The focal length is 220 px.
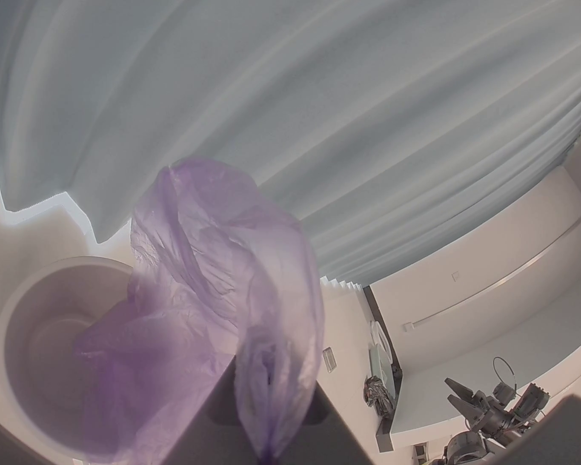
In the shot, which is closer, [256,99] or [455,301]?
[256,99]

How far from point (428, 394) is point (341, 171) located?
6.238 ft

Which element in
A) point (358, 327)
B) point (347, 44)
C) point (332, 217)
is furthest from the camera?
point (358, 327)

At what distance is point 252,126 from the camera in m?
0.34

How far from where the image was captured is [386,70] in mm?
279

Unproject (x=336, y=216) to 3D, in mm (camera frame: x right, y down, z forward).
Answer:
(148, -49, 699)

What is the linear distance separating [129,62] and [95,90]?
0.06 m

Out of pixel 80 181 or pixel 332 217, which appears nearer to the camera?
pixel 80 181

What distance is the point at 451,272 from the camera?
1878mm

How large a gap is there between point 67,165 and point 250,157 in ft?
1.16

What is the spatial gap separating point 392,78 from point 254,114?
0.745 feet

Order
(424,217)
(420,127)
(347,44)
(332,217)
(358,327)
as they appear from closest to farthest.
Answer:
(347,44) < (420,127) < (332,217) < (424,217) < (358,327)

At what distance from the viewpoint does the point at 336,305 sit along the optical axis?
1.41 metres

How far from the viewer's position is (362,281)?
1.91 meters

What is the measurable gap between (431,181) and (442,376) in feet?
5.92

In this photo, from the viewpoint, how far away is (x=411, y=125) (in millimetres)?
433

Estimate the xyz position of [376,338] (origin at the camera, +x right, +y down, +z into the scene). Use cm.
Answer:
(76.6, 92.3, 178.8)

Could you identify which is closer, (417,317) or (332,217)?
(332,217)

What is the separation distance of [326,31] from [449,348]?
2519 millimetres

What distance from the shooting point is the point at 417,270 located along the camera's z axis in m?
2.00

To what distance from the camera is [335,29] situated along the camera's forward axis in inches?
9.91

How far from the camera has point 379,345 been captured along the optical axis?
1.67m

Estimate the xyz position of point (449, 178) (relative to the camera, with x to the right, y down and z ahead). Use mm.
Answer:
(601, -195, 725)
